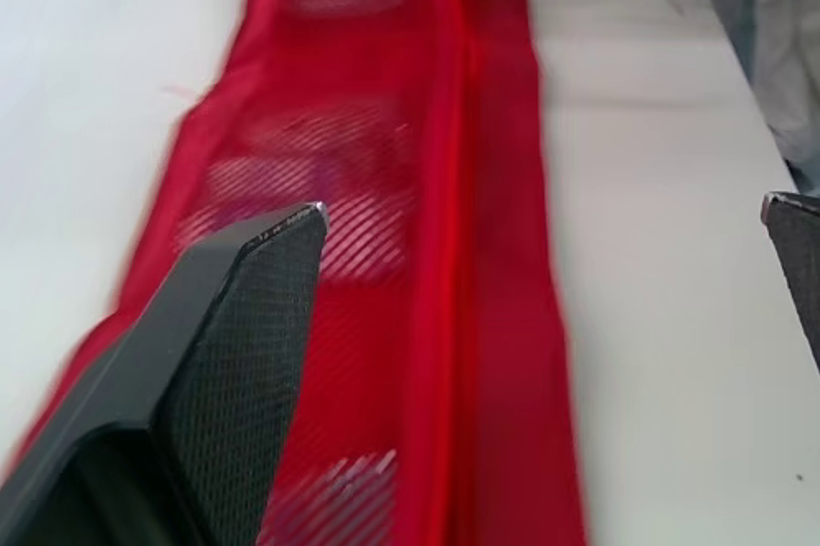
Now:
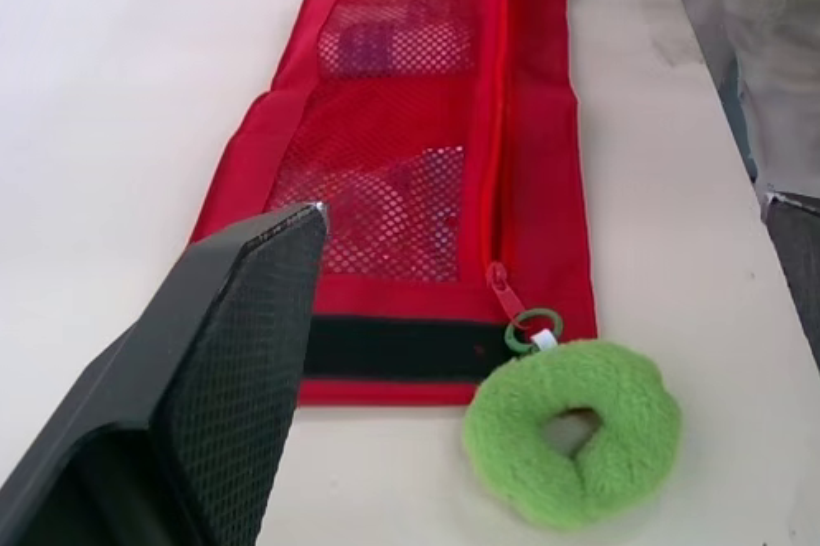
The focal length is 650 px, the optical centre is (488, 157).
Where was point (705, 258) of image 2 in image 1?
[725, 204]
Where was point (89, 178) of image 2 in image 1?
[88, 149]
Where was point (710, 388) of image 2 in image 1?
[737, 333]
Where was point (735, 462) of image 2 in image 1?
[766, 405]
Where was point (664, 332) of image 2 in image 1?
[687, 279]
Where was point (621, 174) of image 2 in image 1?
[634, 124]
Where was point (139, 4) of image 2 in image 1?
out of view
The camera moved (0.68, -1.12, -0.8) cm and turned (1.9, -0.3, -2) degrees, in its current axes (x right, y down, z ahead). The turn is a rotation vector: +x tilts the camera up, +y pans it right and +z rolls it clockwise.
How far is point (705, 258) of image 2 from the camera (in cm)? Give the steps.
Same point in image 1: (725, 204)
Lens distortion: small
With the camera's turn undone = (725, 204) rotated by (-1.9, 0.3, 2) degrees = (727, 234)
Shift in y = 234 − 258 = -24 px
Pixels from centre = 234 − 157 = 77 px
Depth = (focal length × move down − pixels from centre × move ahead) / shift = (650 × (-1.12) − 77 × (-0.8)) / (-24) = (-728 − (-61.6)) / (-24) = -666.4 / (-24) = 27.8 cm
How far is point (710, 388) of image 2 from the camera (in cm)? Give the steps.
Same point in image 1: (737, 333)
Lens distortion: small
With the camera's turn undone = (737, 333) rotated by (-1.9, 0.3, 2) degrees = (737, 366)
Shift in x = 737 − 710 = 27 px
Pixels from centre = 737 − 488 = 249 px
Depth = (focal length × move right − pixels from centre × move ahead) / shift = (650 × 0.68 − 249 × (-0.8)) / 27 = (442 − (-199.2)) / 27 = 641.2 / 27 = 23.7 cm
